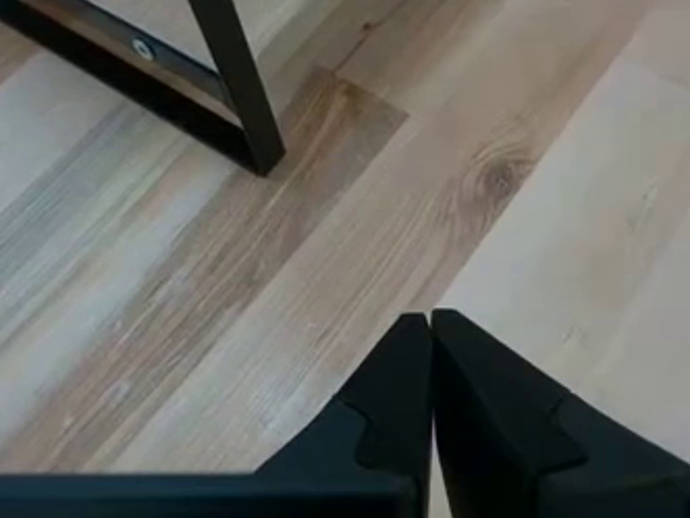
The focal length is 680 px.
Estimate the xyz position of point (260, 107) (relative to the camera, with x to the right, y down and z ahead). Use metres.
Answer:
(-0.024, -0.043, 0.189)

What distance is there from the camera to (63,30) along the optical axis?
241 millimetres

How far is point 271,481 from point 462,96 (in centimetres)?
20.0

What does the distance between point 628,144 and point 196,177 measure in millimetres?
137

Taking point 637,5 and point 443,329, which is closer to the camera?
point 443,329

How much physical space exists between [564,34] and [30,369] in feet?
0.659

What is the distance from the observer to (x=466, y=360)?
85mm

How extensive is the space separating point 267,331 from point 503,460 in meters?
0.132

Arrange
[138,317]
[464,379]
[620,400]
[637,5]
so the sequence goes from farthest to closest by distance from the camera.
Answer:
[637,5]
[138,317]
[620,400]
[464,379]

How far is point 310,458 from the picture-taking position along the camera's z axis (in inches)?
2.44

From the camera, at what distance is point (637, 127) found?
20.8cm

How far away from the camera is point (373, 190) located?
209 mm

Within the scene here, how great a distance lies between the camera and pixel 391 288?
7.65 inches

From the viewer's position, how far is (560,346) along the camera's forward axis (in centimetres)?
18.2

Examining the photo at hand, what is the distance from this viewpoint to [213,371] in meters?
0.190

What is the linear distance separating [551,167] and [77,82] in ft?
0.549

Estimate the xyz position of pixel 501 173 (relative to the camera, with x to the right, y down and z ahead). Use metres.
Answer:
(0.049, -0.027, 0.206)

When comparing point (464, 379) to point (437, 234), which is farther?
point (437, 234)

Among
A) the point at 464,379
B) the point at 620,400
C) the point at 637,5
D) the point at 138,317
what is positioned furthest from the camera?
the point at 637,5

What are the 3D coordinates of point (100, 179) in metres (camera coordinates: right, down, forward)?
(-0.080, -0.026, 0.221)

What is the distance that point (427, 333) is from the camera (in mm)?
96

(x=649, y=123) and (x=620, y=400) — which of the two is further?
(x=649, y=123)
